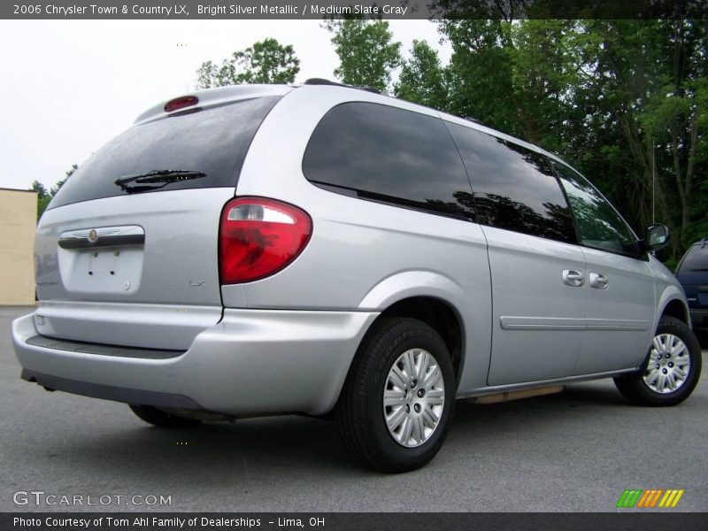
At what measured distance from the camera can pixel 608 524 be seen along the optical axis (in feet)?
9.15

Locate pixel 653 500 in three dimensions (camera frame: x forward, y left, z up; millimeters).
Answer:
(3115, -1283, -1007)

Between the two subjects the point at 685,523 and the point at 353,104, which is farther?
the point at 353,104

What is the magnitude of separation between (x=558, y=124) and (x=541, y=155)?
19.4 metres

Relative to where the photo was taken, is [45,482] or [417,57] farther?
[417,57]

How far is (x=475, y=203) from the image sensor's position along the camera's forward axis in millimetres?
3898

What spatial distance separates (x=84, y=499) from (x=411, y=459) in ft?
4.65

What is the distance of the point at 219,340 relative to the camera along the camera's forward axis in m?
2.80

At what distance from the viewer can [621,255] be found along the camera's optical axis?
201 inches

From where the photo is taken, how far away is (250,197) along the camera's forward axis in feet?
9.55

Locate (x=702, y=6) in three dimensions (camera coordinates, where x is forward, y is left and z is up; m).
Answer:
(18.38, -8.80, 6.54)

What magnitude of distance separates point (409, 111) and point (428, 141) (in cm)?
19

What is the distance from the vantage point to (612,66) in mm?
19625

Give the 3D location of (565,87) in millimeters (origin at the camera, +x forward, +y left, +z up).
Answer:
(20062, -5847, 4920)

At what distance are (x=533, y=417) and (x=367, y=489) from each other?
2265mm

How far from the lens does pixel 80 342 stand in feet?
10.8

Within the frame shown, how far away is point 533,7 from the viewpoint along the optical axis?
2081 cm

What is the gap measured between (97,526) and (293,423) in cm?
213

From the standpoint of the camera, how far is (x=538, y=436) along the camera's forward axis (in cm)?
436

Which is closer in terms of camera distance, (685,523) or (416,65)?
(685,523)

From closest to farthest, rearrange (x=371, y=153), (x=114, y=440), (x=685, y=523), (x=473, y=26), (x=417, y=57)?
(x=685, y=523), (x=371, y=153), (x=114, y=440), (x=473, y=26), (x=417, y=57)

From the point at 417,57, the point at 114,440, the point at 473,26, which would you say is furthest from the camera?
the point at 417,57

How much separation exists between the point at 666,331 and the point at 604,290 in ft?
3.75
